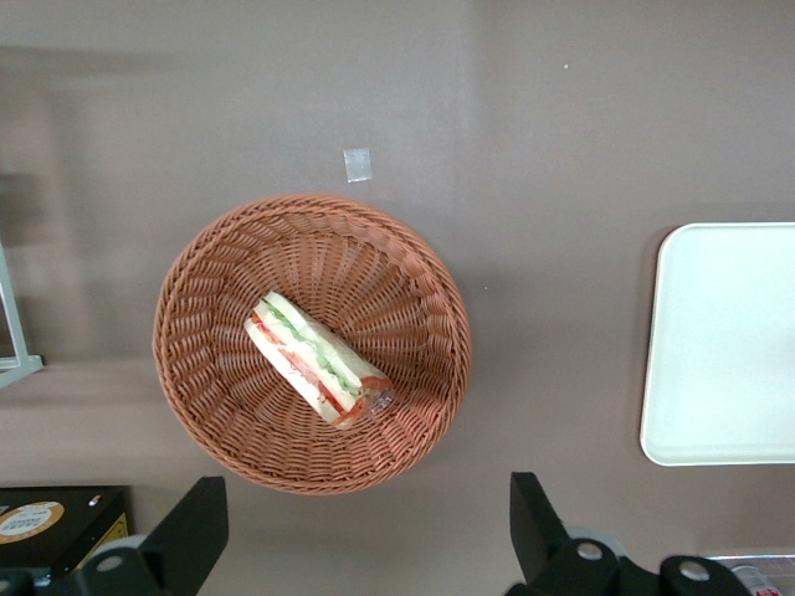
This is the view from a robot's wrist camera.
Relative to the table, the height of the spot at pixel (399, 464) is 6.0 cm.
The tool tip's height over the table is 34.1 cm.
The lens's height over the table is 49.0 cm.
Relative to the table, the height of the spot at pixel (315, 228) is 2.0 cm.
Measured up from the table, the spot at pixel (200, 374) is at 3.0 cm.
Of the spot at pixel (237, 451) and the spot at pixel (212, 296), the spot at pixel (237, 451) is higher.
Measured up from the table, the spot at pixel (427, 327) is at 1.6 cm.
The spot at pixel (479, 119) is 0.0 cm above the table.
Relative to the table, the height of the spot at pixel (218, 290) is 1.5 cm.
